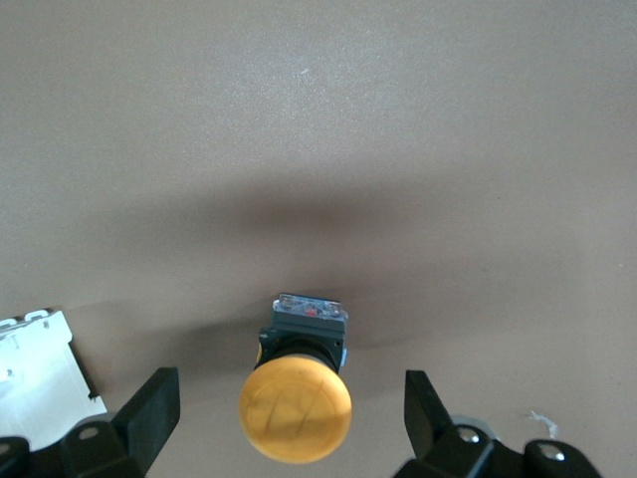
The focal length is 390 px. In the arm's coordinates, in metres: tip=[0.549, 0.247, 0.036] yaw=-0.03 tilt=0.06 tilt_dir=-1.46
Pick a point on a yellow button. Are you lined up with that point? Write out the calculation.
Yellow button: pixel (295, 403)
Spot straight below the gripper: (295, 380)
Offset right in the picture ~ 0.002 m
Offset up in the picture ~ 0.013 m (measured parallel to the ground, though from here the point appears below the landing spot)
Picture right, in the arm's axes = (cos(yaw), sin(yaw)) = (cos(-0.03), sin(-0.03)) = (1.000, -0.030)
Picture up, in the arm's axes = (-sin(yaw), cos(yaw)) = (0.030, 1.000)
Move = offset right * picture right + offset up * picture up = 0.002 * (1.000, -0.030) + 0.013 * (0.030, 1.000) = (0.002, 0.013) m
New position = tip + move = (0.549, 0.247) + (0.002, 0.013) = (0.551, 0.260) m
Length of the move = sqrt(0.002**2 + 0.013**2) = 0.013 m
Lined up (within 0.02 m)? 0.013 < 0.02, so yes
